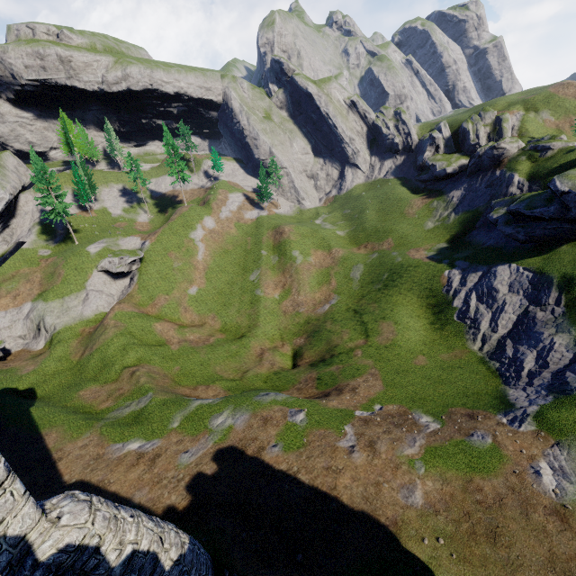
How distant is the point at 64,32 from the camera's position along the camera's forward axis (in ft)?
219

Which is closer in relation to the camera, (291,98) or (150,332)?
(150,332)

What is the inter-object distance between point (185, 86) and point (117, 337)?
66536mm

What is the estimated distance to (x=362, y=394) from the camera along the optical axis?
1126 inches

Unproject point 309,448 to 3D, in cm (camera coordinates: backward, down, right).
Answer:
(-2136, 1191, 157)

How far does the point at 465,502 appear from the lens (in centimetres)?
1661

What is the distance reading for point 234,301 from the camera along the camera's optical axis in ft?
168

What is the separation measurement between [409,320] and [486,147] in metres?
38.6

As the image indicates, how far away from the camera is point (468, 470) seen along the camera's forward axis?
18.3 m

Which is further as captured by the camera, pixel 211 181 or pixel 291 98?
pixel 291 98

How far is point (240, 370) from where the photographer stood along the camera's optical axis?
37.9 m

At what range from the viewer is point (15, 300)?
45.6 meters

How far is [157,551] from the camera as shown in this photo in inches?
423

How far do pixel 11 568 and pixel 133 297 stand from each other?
149 ft

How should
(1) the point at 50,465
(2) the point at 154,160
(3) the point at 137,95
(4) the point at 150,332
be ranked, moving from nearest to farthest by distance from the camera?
(1) the point at 50,465
(4) the point at 150,332
(3) the point at 137,95
(2) the point at 154,160

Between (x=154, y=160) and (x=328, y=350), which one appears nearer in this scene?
(x=328, y=350)

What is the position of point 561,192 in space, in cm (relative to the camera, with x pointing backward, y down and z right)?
(-3178, -1058, 3014)

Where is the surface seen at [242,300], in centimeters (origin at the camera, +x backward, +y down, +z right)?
(-5106, 215, -806)

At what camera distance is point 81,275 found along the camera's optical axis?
48.6 meters

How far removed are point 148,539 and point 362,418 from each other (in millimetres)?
18210

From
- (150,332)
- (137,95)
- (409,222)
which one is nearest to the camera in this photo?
(150,332)

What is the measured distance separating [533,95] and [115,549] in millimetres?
91702

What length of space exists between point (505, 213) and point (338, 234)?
29418mm
